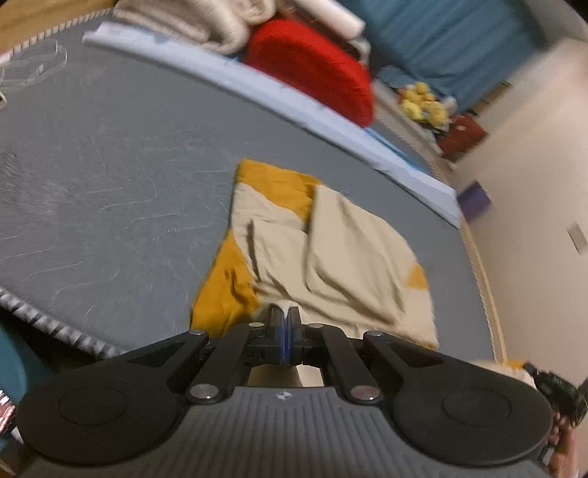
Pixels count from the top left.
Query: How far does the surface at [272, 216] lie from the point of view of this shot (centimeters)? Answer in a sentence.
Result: From the viewpoint of this photo, the surface at [272, 216] is 51.4 centimeters away.
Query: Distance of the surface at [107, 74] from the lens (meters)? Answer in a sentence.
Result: The surface at [107, 74] has a depth from the camera of 0.464 meters.
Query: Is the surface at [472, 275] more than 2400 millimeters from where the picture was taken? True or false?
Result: False.
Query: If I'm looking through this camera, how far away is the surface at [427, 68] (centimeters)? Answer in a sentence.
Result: From the viewpoint of this photo, the surface at [427, 68] is 165.7 centimeters away.
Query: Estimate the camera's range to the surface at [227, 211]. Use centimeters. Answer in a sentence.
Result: The z-distance from the camera to the surface at [227, 211] is 47.7 centimeters.
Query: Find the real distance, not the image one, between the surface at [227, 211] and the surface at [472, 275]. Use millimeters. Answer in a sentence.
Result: Between the surface at [227, 211] and the surface at [472, 275], the distance is 1220 millimeters.
